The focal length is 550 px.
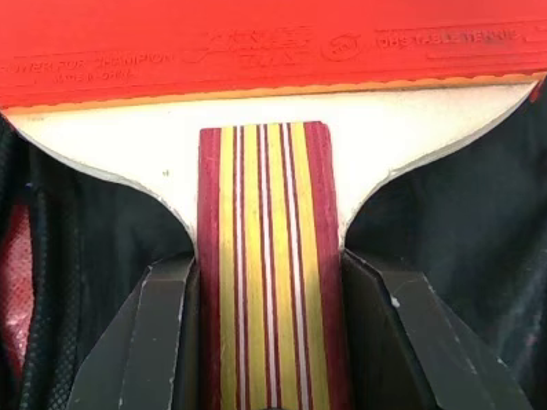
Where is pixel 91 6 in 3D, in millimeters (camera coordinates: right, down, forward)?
(-38, -41, 109)

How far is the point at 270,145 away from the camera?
0.101m

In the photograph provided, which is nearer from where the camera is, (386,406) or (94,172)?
(386,406)

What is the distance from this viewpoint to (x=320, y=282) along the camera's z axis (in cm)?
8.8

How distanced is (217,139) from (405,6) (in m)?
0.046

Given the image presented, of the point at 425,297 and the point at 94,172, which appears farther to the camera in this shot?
the point at 94,172

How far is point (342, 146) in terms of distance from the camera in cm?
10.2

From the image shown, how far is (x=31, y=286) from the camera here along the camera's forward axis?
11.5 cm

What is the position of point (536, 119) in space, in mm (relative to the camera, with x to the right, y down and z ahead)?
(58, -19, 130)

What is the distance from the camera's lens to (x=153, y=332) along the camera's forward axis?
0.216 ft

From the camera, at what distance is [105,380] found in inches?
2.38

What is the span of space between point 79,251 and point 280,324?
0.188 ft

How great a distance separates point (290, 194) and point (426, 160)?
27 mm

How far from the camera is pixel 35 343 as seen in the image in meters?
0.106

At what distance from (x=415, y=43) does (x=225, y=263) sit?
5.8 cm

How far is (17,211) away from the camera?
4.78 inches

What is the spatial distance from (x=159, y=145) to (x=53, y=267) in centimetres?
4.0

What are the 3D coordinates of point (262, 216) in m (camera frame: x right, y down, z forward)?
(-0.002, 0.002, 0.093)

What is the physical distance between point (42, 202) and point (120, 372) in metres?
0.072

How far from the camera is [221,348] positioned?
0.082m

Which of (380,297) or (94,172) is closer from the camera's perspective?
(380,297)
